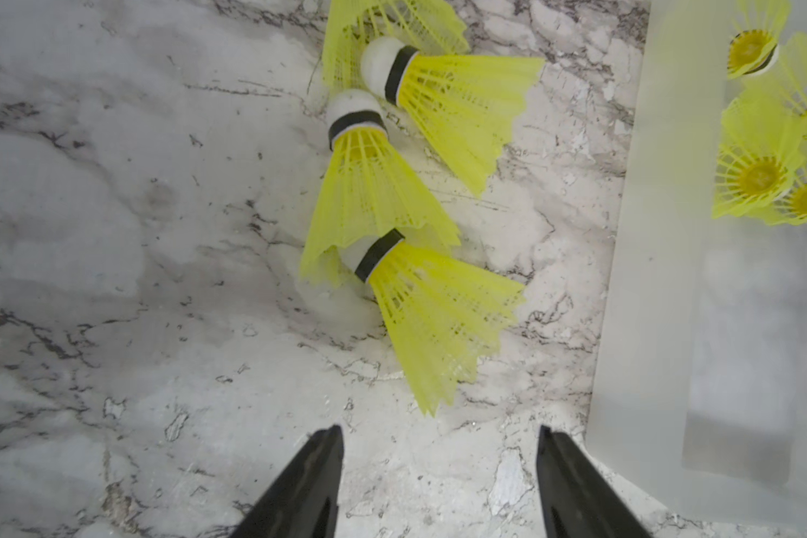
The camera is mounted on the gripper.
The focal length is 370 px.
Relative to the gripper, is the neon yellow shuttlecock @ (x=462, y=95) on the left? No
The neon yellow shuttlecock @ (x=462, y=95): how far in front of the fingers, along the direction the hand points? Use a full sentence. The forward distance from the fingertips along the tool axis to the neon yellow shuttlecock @ (x=462, y=95) is 4.3 inches.
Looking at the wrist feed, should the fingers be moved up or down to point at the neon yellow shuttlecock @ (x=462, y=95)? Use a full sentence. From the wrist cam's viewpoint, getting the tool on the neon yellow shuttlecock @ (x=462, y=95) means going up.
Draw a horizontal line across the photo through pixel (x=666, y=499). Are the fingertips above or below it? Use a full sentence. In the photo, the fingertips are above pixel (x=666, y=499).
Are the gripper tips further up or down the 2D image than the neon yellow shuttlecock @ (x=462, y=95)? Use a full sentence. In the 2D image, the gripper tips appear further down.
